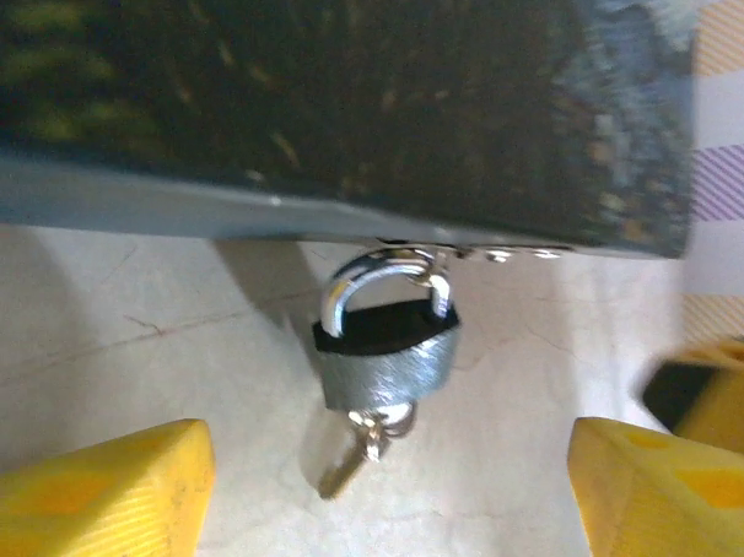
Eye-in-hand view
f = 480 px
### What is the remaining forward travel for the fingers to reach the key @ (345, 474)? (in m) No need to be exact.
0.03 m

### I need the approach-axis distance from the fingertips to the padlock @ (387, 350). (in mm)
14 mm

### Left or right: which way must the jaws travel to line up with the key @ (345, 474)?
left

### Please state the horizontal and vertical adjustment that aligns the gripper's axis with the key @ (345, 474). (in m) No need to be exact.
left: 0.01 m, down: 0.04 m

